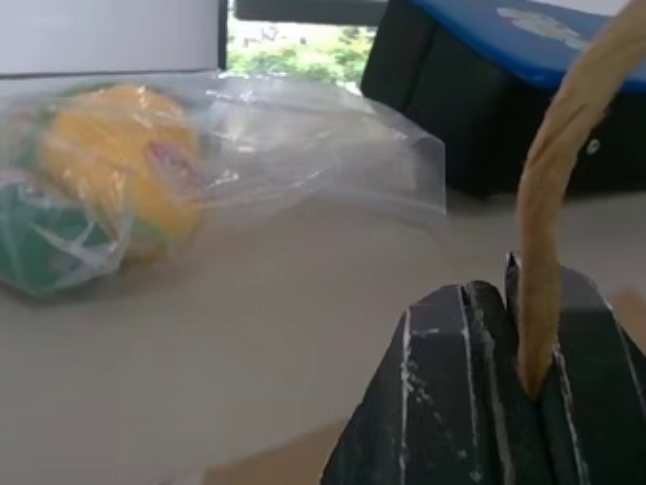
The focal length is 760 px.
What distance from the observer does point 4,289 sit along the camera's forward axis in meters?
0.432

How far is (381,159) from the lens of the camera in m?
0.592

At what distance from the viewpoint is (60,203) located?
0.424 metres

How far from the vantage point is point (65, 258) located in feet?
1.406

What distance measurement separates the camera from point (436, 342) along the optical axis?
0.070 m

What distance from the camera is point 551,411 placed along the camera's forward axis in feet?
0.203

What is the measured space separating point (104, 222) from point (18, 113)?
11.3 centimetres

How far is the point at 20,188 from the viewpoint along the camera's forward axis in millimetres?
441

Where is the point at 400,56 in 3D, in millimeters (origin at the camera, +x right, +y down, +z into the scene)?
(68, -161, 652)

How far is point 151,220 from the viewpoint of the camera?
0.451 metres

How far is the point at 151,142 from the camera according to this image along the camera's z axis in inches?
18.63

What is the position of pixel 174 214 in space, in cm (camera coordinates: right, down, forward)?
(-8.6, -1.6, 46.3)

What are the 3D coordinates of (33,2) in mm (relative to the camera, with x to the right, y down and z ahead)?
(-264, -221, 733)

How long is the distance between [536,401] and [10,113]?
0.477 meters

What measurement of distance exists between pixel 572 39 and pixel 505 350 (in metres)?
0.628

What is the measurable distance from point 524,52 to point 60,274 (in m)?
0.357
